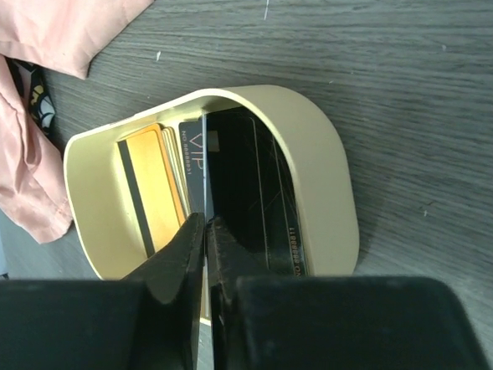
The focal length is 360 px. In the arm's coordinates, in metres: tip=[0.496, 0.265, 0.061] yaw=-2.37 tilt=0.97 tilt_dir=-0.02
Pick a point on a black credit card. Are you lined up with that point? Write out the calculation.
Black credit card: pixel (254, 190)
Going straight down, the gripper lands at: (268, 198)
Gap right in the image ≈ 0.008 m (measured parallel to the ground, though from here the point appears left of the landing spot)
Gap up in the image ≈ 0.010 m
Image right, in the arm's axes = (cos(yaw), sin(yaw)) = (cos(-2.37), sin(-2.37)) = (-0.717, -0.697)
Image up, in the arm's axes = (-sin(yaw), cos(yaw)) = (0.697, -0.717)
Move = gap right × image right + gap up × image up = 0.008 × (-0.717, -0.697) + 0.010 × (0.697, -0.717) = (0.001, -0.013) m
Goal = tip + move = (0.496, 0.265) + (0.001, -0.013) = (0.497, 0.252) m
Distance to move = √(0.001² + (-0.013)²) = 0.013 m
Lined up (within 0.02 m)? 0.013 < 0.02, so yes
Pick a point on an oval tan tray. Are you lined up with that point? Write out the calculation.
Oval tan tray: pixel (329, 173)
Going straight down, the gripper lands at: (268, 198)
Gap right in the image ≈ 0.042 m
Gap up in the image ≈ 0.023 m
Image right, in the arm's axes = (cos(yaw), sin(yaw)) = (cos(-2.37), sin(-2.37)) = (-0.717, -0.697)
Image up, in the arm's axes = (-sin(yaw), cos(yaw)) = (0.697, -0.717)
Move = gap right × image right + gap up × image up = 0.042 × (-0.717, -0.697) + 0.023 × (0.697, -0.717) = (-0.014, -0.046) m
Goal = tip + move = (0.496, 0.265) + (-0.014, -0.046) = (0.482, 0.219) m
Distance to move = √((-0.014)² + (-0.046)²) = 0.048 m
Lined up (within 0.02 m)? 0.048 ≥ 0.02, so no
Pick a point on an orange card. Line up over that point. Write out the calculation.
Orange card: pixel (153, 182)
Going straight down, the gripper lands at: (268, 198)
Gap right in the image ≈ -0.082 m
Gap up in the image ≈ -0.005 m (measured parallel to the ground, though from here the point appears above the landing spot)
Image right, in the arm's axes = (cos(yaw), sin(yaw)) = (cos(-2.37), sin(-2.37)) = (-0.717, -0.697)
Image up, in the arm's axes = (-sin(yaw), cos(yaw)) = (0.697, -0.717)
Move = gap right × image right + gap up × image up = -0.082 × (-0.717, -0.697) + (-0.005) × (0.697, -0.717) = (0.055, 0.061) m
Goal = tip + move = (0.496, 0.265) + (0.055, 0.061) = (0.551, 0.326) m
Distance to move = √(0.055² + 0.061²) = 0.082 m
Lined up before moving (within 0.02 m)? 0.082 ≥ 0.02, so no
